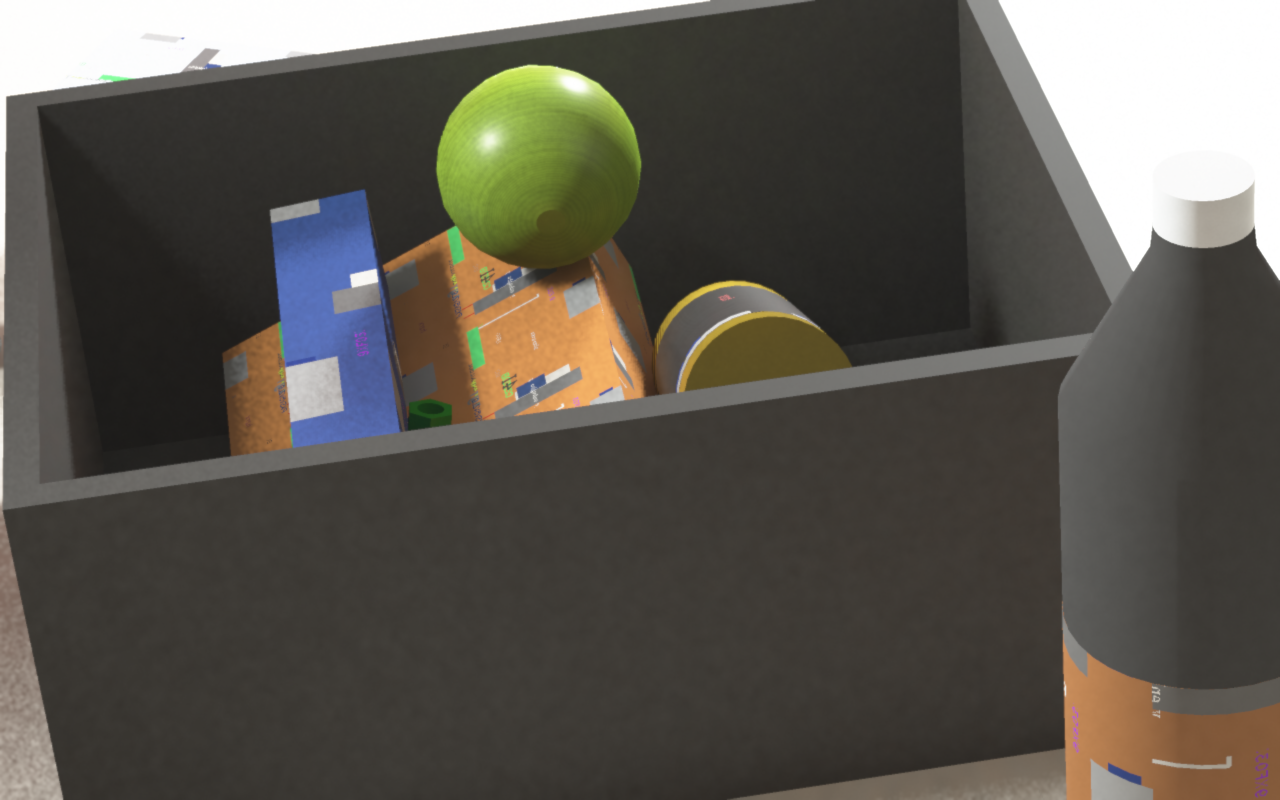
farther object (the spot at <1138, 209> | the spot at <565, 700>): The spot at <1138, 209>.
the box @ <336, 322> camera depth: 141 centimeters.
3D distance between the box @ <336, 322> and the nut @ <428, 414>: 5 centimeters.
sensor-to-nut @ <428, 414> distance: 140 centimeters.
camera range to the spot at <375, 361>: 138 centimeters.
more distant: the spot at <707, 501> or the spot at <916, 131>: The spot at <916, 131>.
